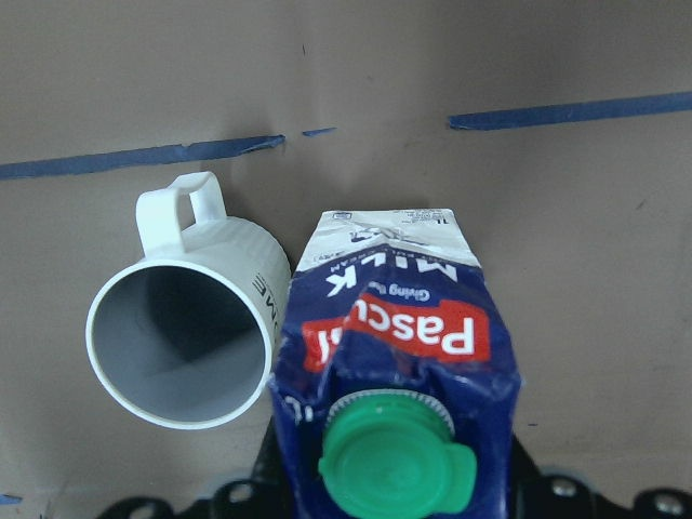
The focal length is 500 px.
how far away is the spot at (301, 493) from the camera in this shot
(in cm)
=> 12.8 centimeters
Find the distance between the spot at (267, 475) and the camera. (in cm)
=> 12.5 centimeters
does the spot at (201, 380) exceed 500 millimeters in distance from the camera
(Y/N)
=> N
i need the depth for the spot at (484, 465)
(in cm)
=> 12.9 centimeters
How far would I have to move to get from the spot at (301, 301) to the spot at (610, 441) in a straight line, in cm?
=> 29.0 centimeters
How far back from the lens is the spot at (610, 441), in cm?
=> 34.5 centimeters
